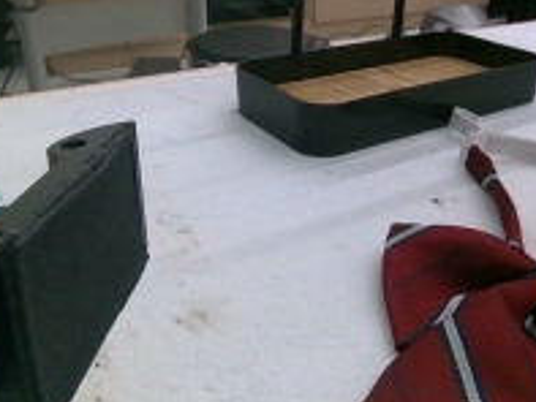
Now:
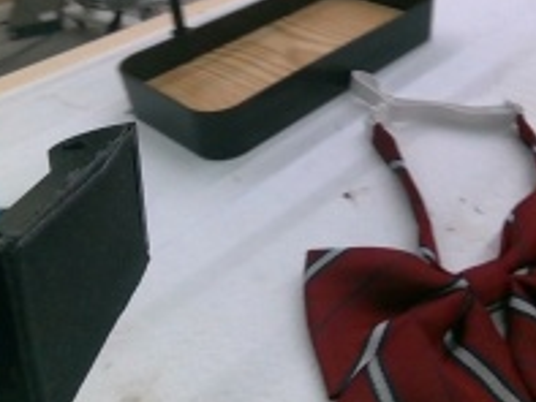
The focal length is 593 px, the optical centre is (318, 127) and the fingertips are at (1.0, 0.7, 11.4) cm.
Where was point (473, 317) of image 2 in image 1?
out of view
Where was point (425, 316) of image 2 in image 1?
[507, 291]
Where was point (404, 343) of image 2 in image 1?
[482, 311]
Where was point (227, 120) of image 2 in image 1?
[327, 126]
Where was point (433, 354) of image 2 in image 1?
[514, 326]
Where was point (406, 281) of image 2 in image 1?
[491, 259]
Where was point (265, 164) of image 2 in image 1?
[357, 166]
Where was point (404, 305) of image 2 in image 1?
[486, 284]
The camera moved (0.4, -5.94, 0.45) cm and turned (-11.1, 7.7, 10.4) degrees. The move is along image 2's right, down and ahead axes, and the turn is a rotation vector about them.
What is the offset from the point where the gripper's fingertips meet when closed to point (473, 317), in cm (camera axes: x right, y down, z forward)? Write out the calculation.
Same point in image 1: out of view, so can't triangulate
Depth by eye ≈ 20.3 cm
Right of the camera = (x - centre x) · depth / focal length = (473 - 318) · 20.3 / 593 = 5.3 cm
Down from the camera = (y - centre y) · depth / focal length = (317 - 127) · 20.3 / 593 = 6.5 cm
Offset = (right, down, depth) - fingertips = (5.3, 6.5, 20.3) - (1.0, 0.7, 11.4) = (4.3, 5.8, 8.9) cm
Would closing now pinch that exact spot? no
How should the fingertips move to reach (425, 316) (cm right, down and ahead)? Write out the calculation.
Same point in image 1: (507, 291)
Lens distortion: small
With the camera's turn undone = (507, 291) rotated by (11.1, -7.7, -10.4) degrees = (433, 142)
Disparity in y = 142 - 316 = -174 px
Pixels from centre = 142 - 127 = 15 px
Depth = (focal length · move down - pixels from centre · move ahead) / disparity = (593 · (-5.94) - 15 · 0.45) / (-174) = (-3522.42 - 6.75) / (-174) = -3529.17 / (-174) = 20.3 cm
Right of the camera = (x - centre x) · depth / focal length = (425 - 318) · 20.3 / 593 = 3.7 cm
Down from the camera = (y - centre y) · depth / focal length = (316 - 127) · 20.3 / 593 = 6.5 cm
Offset = (right, down, depth) - fingertips = (3.7, 6.5, 20.3) - (1.0, 0.7, 11.4) = (2.7, 5.8, 8.9) cm
Would closing now pinch that exact spot? no
